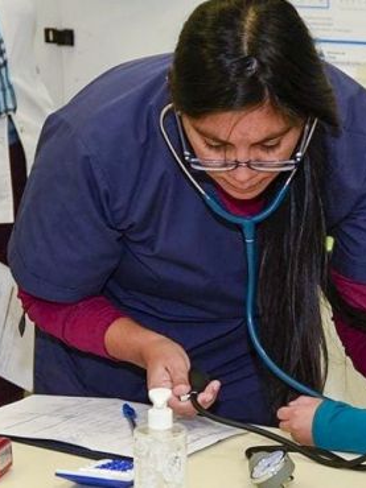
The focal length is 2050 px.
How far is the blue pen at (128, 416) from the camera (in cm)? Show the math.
Opposite edges: (123, 403), (136, 426)
True size across the view ≈ 2.9 cm
Size in the image = √((136 − 123)² + (426 − 403)²) = 26 px
Depth = focal length × true size / size in the image = 2050 × 2.9 / 26 = 228.7 cm
